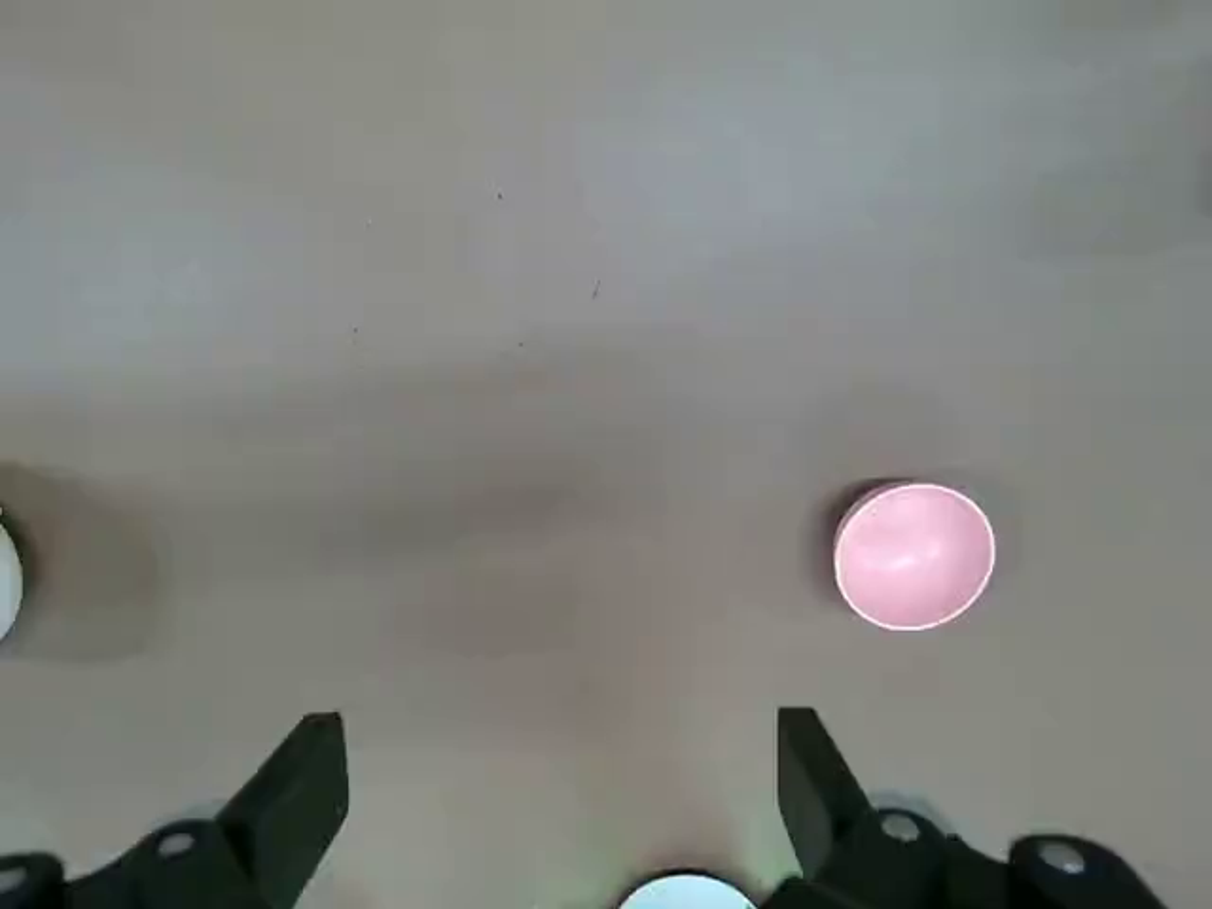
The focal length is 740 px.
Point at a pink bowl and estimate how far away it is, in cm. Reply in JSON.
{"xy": [915, 552], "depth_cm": 60.0}
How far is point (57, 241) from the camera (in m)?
0.578
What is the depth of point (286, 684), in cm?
67.1
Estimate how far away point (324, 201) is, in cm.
56.1
